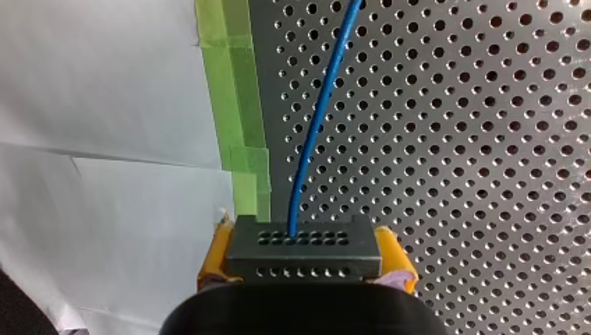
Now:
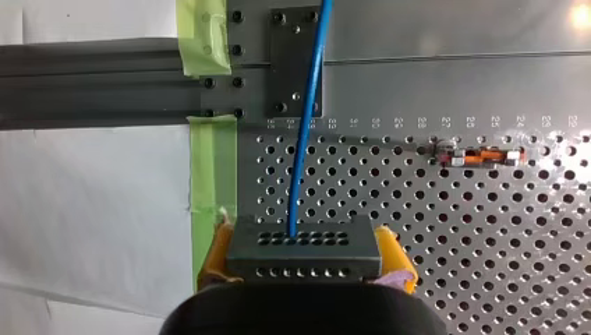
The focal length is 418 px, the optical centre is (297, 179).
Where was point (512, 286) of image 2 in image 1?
[574, 99]
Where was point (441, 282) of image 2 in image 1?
[489, 102]
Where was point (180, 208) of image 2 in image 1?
[189, 44]
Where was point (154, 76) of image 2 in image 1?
out of view
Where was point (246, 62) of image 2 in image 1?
out of view
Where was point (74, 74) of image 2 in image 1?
out of view
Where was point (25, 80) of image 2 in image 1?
out of view
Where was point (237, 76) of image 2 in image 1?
out of view
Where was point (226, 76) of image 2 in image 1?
out of view
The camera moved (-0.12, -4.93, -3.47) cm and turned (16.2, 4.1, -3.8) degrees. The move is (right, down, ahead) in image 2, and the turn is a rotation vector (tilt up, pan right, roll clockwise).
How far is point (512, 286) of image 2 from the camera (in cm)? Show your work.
Match in image 1: (574, 99)
Lens distortion: small
Without the rotation = (574, 99) rotated by (-16.2, -4.1, 3.8) degrees = (532, 236)
Disparity in y = 236 − 286 = -50 px
Pixels from centre = 236 − 179 = 57 px
Depth = (focal length × move down − pixels from centre × move ahead) ÷ disparity = (418 × (-4.93) − 57 × (-3.47)) ÷ (-50) = (-2060.74 − (-197.79)) ÷ (-50) = -1862.95 ÷ (-50) = 37.3 cm
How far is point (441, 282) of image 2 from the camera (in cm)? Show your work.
Match in image 1: (489, 102)
Lens distortion: small
Without the rotation = (489, 102) rotated by (-16.2, -4.1, 3.8) degrees = (453, 233)
Disparity in y = 233 − 282 = -49 px
Pixels from centre = 233 − 179 = 54 px
Depth = (focal length × move down − pixels from centre × move ahead) ÷ disparity = (418 × (-4.93) − 54 × (-3.47)) ÷ (-49) = (-2060.74 − (-187.38)) ÷ (-49) = -1873.36 ÷ (-49) = 38.2 cm
